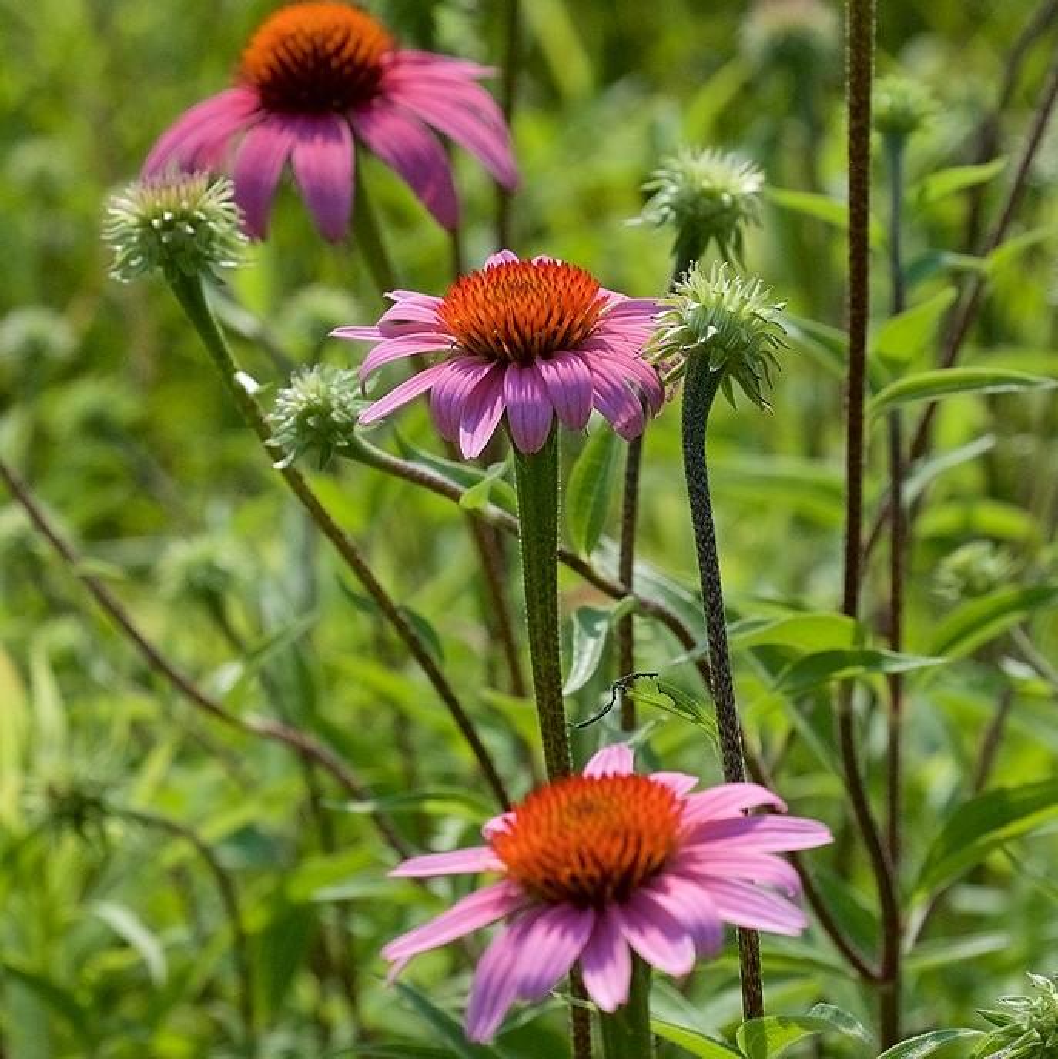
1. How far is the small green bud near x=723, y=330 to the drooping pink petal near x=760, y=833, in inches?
It's about 3.7 inches.
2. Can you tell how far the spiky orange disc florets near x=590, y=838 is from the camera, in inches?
It's about 19.0 inches away.
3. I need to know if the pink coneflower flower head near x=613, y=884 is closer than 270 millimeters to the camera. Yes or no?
no
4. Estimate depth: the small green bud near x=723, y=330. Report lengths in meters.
Depth: 0.520 meters.
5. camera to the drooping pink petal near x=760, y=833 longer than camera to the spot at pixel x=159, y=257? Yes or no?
no
